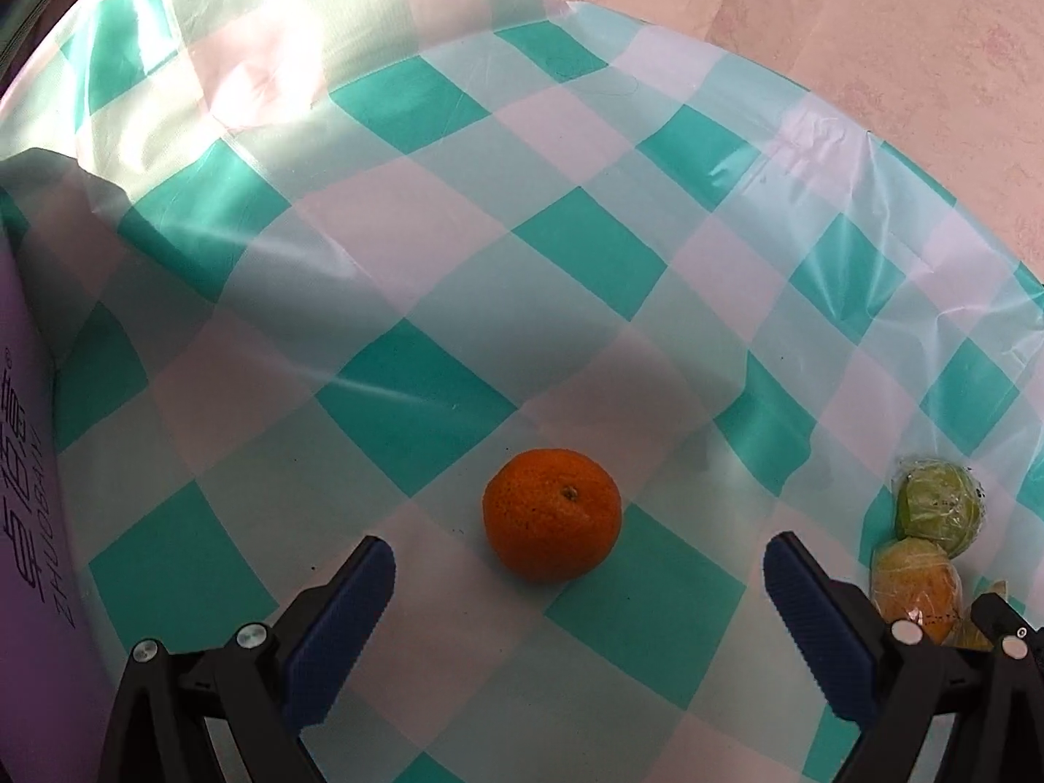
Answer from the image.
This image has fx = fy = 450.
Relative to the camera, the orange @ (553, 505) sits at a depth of 0.119m.
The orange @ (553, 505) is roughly 0.040m across.
